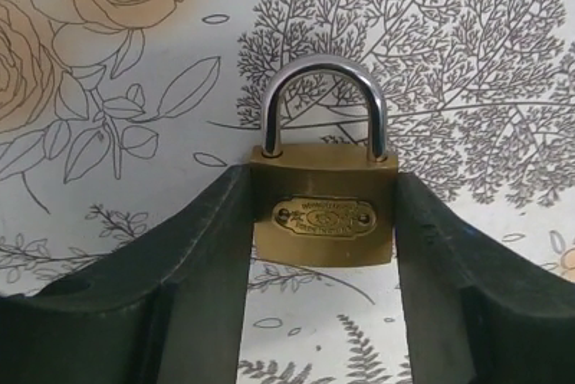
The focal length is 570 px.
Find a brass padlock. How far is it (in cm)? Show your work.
Location: (322, 194)
Edge pixels: (323, 55), (323, 266)
Span in the image = 266 − 55 = 211 px
Physical span ≈ 5.5 cm
Distance from the camera = focal length × physical span ÷ span in the image = 570 × 5.5 ÷ 211 = 14.9 cm
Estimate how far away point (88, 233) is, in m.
0.147
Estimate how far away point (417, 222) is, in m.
0.108
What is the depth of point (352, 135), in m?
0.153
